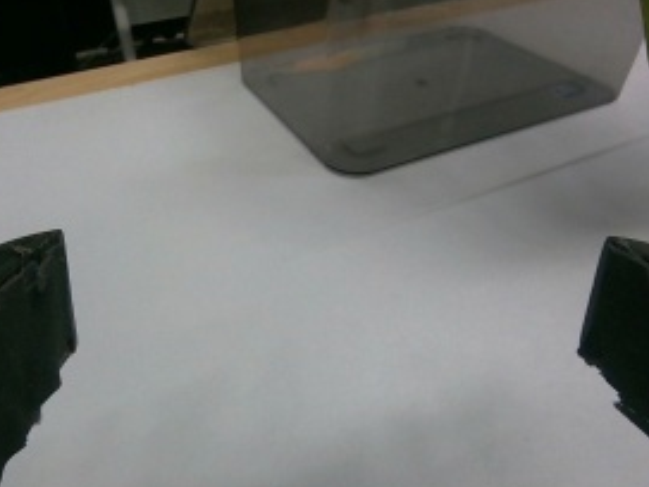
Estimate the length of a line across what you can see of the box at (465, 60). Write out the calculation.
True size ~ 25.3 cm
Edge pixels: (242, 60), (633, 60)
Size in the image = 633 - 242 = 391 px
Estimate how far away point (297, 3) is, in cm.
26.6
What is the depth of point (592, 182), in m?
0.280
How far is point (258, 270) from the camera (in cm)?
23.8
